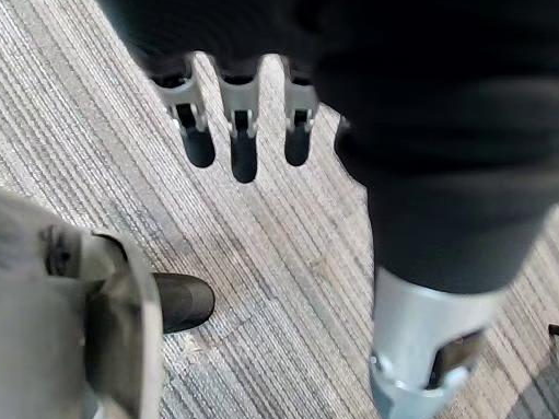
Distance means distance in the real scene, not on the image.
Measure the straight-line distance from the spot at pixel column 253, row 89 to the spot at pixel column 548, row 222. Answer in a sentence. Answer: Measured point to point, the spot at pixel column 253, row 89 and the spot at pixel column 548, row 222 are 82.7 cm apart.
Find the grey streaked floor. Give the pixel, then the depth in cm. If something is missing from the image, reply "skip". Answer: column 41, row 92, 37.7 cm
